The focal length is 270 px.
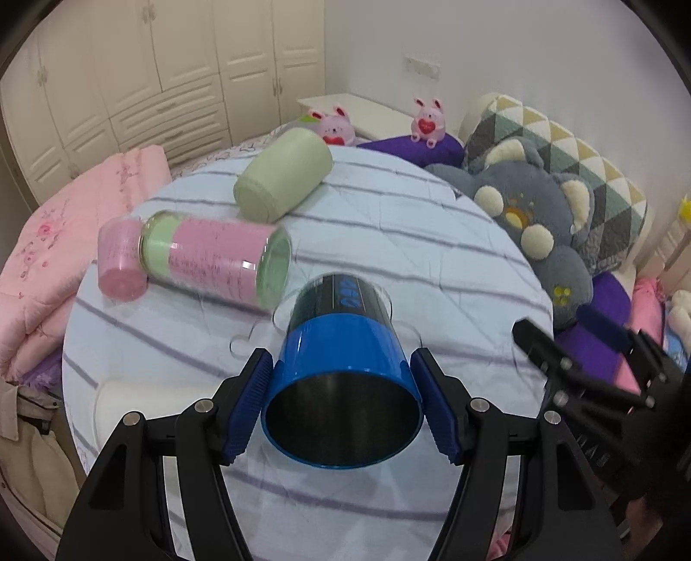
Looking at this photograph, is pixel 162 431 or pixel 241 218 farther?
pixel 241 218

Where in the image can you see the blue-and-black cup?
[343,380]

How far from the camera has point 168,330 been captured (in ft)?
0.65

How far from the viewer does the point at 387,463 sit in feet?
0.47

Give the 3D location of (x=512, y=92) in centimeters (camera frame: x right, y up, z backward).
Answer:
(67.9, 75.3, -67.4)

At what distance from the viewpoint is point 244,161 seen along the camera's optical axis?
1.201ft

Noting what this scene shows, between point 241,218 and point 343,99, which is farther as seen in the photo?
point 343,99

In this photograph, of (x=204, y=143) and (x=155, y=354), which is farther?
(x=204, y=143)

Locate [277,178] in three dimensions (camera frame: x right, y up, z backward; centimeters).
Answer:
(-6.3, 10.6, -24.8)

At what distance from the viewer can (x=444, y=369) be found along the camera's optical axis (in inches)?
7.27

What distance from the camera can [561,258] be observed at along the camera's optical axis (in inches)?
19.77

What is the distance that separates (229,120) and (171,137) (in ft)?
1.40

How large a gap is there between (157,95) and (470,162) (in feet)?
5.87

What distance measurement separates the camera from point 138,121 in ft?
3.54

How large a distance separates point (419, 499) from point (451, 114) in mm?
1361

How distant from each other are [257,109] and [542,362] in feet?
6.72

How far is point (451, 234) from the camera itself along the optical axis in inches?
10.84

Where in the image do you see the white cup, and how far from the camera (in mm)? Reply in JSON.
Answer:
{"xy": [143, 401], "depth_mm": 157}

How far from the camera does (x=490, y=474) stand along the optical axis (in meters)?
0.04
